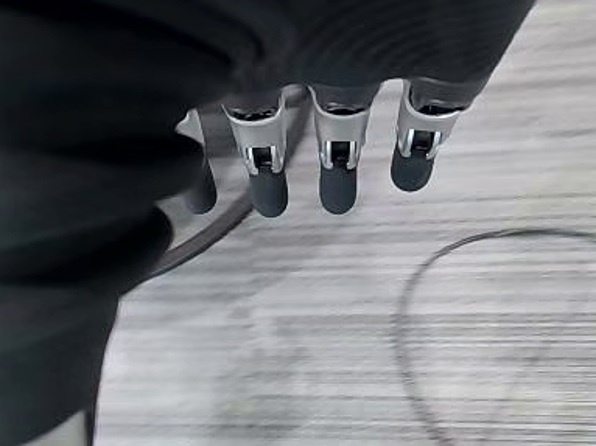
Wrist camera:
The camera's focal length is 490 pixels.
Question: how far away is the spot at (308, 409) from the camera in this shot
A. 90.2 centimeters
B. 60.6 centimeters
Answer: B.

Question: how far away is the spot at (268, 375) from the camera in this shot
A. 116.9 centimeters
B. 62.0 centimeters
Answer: B.

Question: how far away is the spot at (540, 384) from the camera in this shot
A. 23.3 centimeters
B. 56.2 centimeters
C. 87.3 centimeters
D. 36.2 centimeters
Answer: B.

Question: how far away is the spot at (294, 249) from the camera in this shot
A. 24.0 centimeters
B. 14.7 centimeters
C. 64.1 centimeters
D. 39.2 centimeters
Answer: C.

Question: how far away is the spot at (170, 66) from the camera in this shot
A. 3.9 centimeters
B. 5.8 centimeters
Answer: B.

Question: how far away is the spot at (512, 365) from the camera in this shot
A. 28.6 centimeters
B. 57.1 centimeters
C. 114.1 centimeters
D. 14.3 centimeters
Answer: B.

